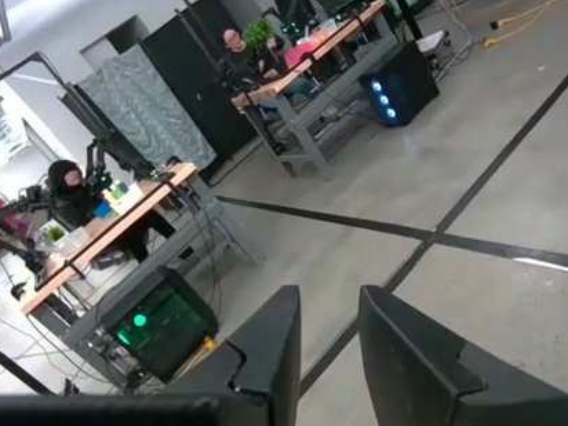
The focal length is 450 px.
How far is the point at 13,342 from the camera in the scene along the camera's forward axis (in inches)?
132.97

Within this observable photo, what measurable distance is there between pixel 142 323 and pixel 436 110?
106.89 inches

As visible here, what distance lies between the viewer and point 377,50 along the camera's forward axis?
3.786m

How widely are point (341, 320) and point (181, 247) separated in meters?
1.268

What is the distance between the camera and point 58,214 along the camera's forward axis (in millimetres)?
3030

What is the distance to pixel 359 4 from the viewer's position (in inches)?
151.86

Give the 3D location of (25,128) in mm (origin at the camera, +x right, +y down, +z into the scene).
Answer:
(-2638, -855, 4618)

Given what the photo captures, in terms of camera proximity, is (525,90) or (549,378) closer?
(549,378)

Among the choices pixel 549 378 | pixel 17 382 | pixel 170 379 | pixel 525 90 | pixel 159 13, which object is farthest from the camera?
pixel 159 13

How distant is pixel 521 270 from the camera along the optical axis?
1.795 meters

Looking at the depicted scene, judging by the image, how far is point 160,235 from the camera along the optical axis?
3.257 meters

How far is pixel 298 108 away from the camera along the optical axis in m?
3.662

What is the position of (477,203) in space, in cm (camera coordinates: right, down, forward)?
(102.3, -5.0, 233.5)

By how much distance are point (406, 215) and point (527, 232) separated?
2.557ft

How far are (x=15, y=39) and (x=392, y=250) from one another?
4.892 m

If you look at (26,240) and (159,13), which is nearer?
(26,240)

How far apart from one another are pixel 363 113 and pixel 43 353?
3397 mm

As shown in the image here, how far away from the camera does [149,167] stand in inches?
125.26

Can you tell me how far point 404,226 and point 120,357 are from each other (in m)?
2.053

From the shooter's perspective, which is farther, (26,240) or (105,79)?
(105,79)

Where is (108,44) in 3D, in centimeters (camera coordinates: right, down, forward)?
(-213.2, -203.7, 551.4)

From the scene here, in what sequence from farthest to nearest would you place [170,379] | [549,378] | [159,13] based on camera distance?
[159,13], [170,379], [549,378]

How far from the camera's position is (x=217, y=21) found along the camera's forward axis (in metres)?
5.336
